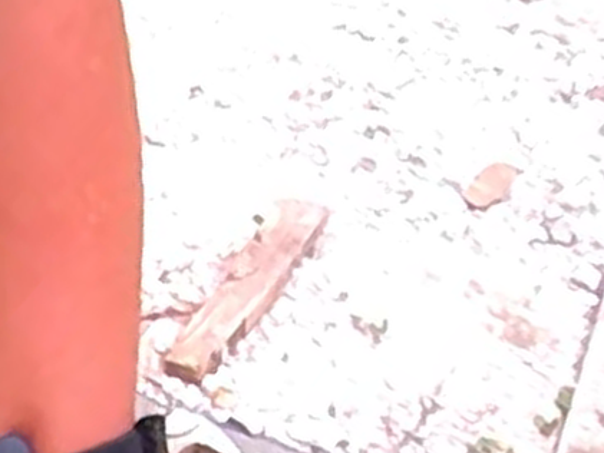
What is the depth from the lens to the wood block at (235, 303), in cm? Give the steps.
Edges: (308, 202), (182, 380)
Physical span parallel to the image plane ~ 15.2 cm
Span in pixels = sqrt((308 - 182)**2 + (380 - 202)**2) = 218 px
Focal length ~ 1120 px
Depth = focal length * physical span / span in pixels = 1120 * 15.2 / 218 = 78.1 cm
